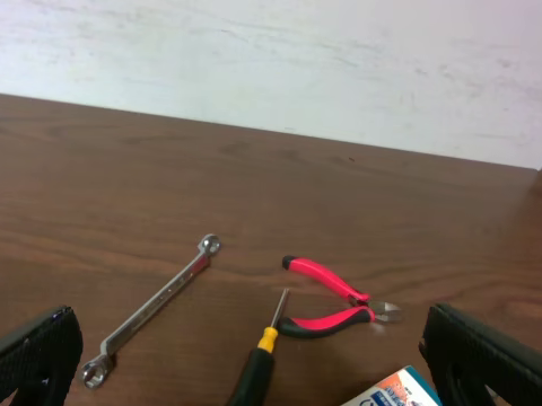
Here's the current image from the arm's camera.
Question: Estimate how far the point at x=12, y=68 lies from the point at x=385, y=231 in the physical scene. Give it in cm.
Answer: About 58.1 cm.

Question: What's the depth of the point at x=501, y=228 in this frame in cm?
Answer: About 48.1 cm.

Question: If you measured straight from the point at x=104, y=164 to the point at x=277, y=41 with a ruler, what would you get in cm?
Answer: About 29.3 cm.

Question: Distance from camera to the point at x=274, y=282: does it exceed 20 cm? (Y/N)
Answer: Y.

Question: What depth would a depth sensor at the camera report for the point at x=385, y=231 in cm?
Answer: About 42.4 cm.

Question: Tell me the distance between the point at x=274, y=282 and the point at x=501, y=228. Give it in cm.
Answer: About 32.9 cm.

